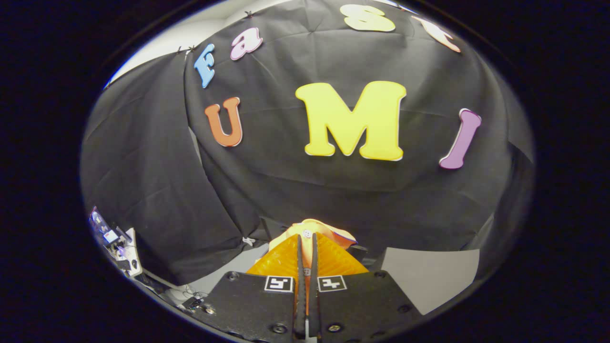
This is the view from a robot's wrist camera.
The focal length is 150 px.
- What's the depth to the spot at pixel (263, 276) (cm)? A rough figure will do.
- 6 cm
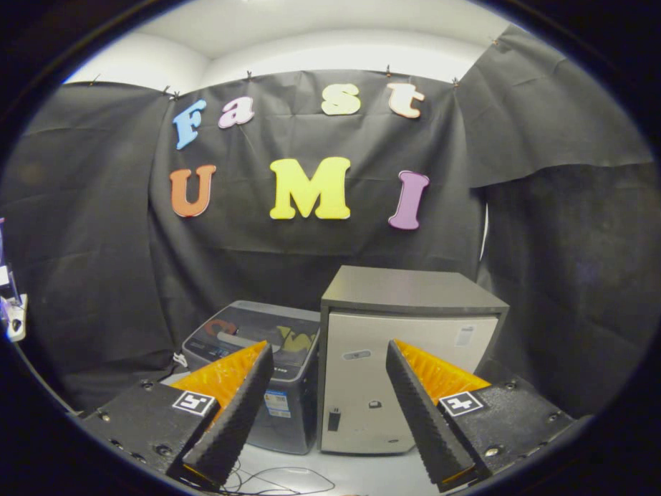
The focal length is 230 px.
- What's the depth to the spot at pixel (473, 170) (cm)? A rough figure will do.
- 81 cm
